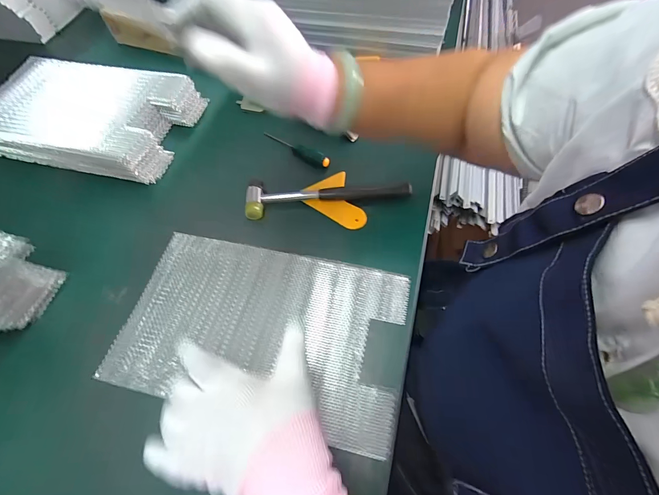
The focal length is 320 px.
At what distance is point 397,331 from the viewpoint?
376 millimetres

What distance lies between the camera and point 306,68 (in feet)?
0.90

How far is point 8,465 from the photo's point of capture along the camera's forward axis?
14.70 inches

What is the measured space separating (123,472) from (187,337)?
0.21m

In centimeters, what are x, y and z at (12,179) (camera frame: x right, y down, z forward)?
(-53.2, -11.4, 53.6)

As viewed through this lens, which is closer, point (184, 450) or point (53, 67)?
point (184, 450)

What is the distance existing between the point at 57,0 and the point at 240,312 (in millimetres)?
836

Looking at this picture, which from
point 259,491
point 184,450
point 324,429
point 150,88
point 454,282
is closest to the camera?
point 259,491

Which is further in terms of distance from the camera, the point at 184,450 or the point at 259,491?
the point at 184,450

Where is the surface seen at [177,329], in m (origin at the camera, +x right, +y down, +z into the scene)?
(-0.181, 0.097, 0.379)

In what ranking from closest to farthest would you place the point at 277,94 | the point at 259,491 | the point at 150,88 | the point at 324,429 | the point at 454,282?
the point at 259,491
the point at 277,94
the point at 324,429
the point at 454,282
the point at 150,88

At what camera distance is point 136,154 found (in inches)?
18.85

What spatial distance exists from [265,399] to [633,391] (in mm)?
216

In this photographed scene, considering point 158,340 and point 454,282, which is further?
point 454,282

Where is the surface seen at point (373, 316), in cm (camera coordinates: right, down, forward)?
(5.3, 8.3, 38.4)

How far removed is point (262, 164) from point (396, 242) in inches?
9.83

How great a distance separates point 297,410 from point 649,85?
0.935ft

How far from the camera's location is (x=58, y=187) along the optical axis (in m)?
0.52

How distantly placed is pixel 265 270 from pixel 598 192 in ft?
1.11

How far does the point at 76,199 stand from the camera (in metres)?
0.51

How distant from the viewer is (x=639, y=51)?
182mm

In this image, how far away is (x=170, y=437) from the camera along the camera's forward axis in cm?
24.2

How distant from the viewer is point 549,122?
23.7 centimetres
